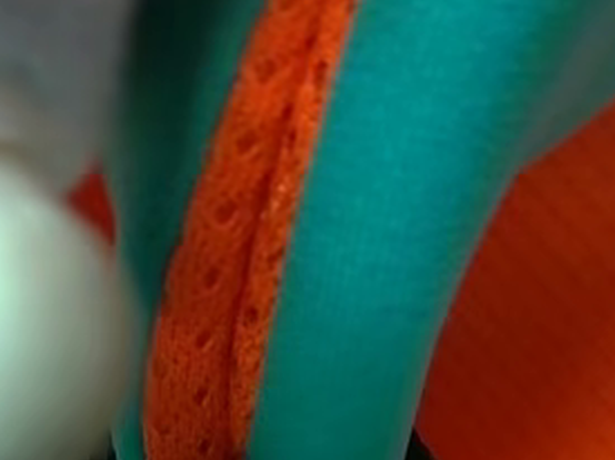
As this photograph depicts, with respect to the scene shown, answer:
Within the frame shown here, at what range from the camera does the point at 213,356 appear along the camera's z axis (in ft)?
0.229

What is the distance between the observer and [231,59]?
0.063 meters

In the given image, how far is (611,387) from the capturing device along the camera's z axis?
115 millimetres

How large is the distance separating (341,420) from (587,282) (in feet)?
0.169

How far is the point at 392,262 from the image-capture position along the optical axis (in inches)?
2.56

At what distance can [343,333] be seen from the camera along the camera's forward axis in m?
0.067

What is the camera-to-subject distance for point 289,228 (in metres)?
0.065

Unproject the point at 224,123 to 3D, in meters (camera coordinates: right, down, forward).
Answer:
(-0.006, -0.008, 0.064)

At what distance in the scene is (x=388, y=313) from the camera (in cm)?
6.7

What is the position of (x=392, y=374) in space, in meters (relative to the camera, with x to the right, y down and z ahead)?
(0.006, 0.011, 0.070)

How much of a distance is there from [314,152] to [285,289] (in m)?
0.011

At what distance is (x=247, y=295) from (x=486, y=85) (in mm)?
23

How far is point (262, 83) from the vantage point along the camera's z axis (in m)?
0.062

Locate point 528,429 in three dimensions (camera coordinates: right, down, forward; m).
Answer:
(0.028, 0.026, 0.118)

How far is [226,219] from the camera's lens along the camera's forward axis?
0.066 meters
